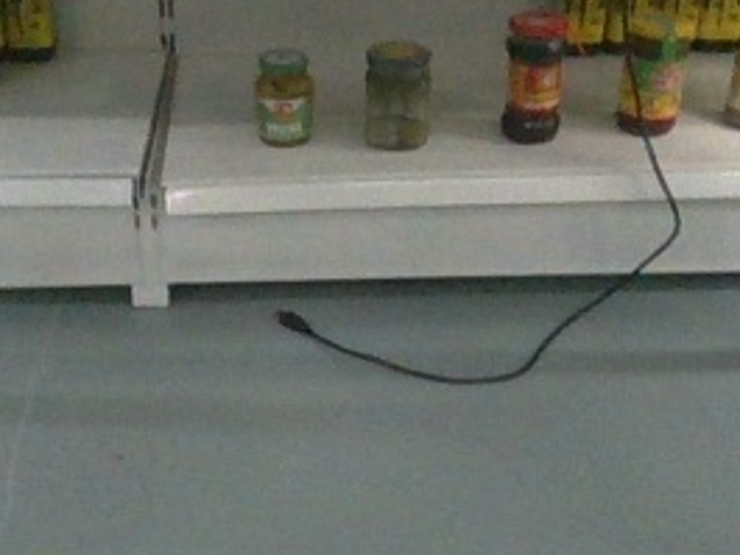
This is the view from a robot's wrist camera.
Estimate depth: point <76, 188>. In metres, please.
From the lens, point <76, 188> is about 1.17 m away.
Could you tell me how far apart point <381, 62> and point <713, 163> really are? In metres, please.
A straight line from point <381, 62> to point <713, 163> would be 0.38 m long.
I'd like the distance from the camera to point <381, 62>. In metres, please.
Looking through the camera, point <381, 62> is about 1.20 m away.
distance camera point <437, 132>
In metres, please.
Point <437, 132> sits 1.29 m from the camera.
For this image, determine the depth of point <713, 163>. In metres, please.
Seen from the camera, point <713, 163> lies at a depth of 1.25 m.
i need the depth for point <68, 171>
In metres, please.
Point <68, 171> sits 1.18 m from the camera.
